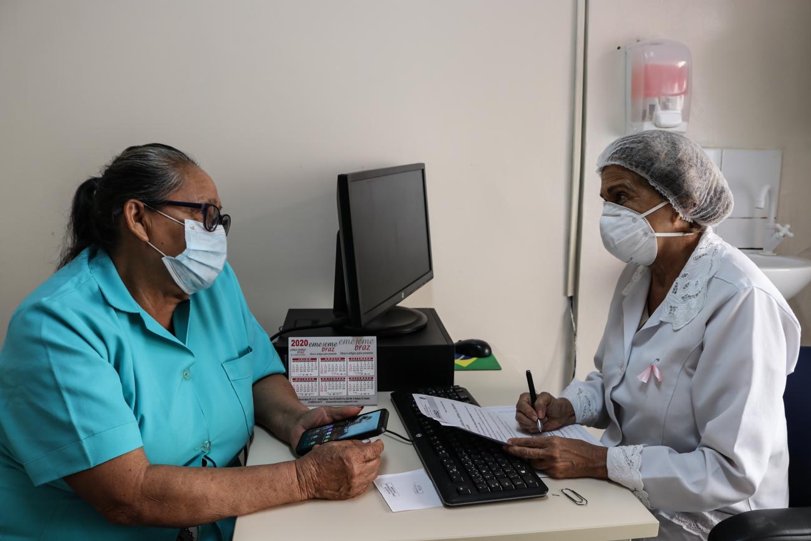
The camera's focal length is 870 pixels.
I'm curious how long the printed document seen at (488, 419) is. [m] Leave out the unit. 0.28
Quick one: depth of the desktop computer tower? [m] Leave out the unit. 1.49
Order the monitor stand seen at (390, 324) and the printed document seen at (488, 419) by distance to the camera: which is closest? printed document
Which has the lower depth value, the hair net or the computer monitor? hair net
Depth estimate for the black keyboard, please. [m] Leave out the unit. 1.19
